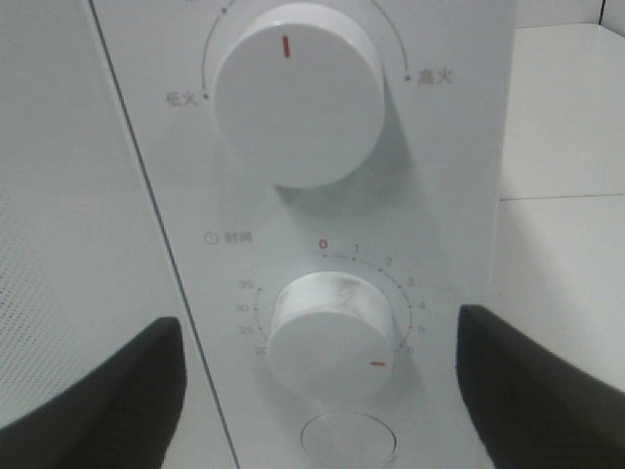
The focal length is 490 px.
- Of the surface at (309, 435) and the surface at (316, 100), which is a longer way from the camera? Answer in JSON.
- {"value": "surface at (309, 435)"}
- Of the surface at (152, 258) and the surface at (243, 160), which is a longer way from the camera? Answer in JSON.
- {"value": "surface at (152, 258)"}
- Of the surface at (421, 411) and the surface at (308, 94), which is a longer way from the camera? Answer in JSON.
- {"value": "surface at (421, 411)"}
